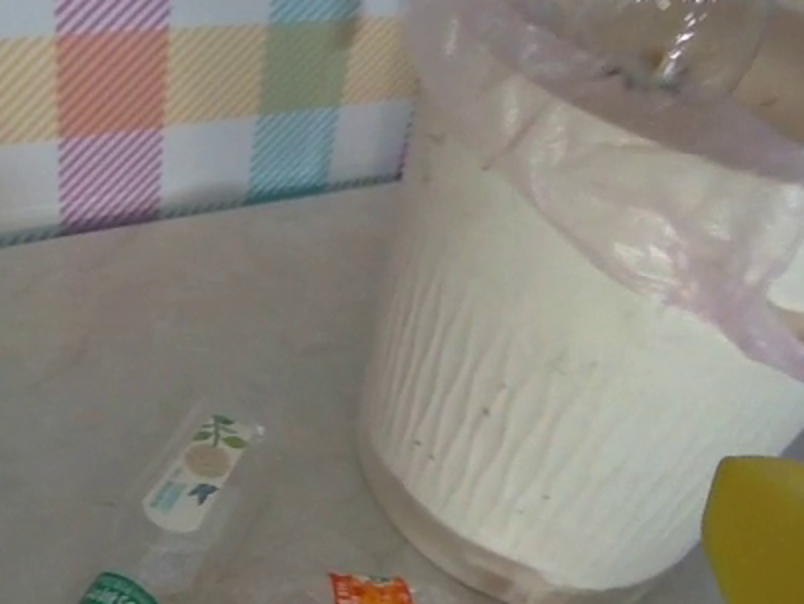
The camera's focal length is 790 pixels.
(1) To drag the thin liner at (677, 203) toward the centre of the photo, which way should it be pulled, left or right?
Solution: Left.
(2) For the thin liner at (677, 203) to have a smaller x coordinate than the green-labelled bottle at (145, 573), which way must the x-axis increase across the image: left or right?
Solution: Left.
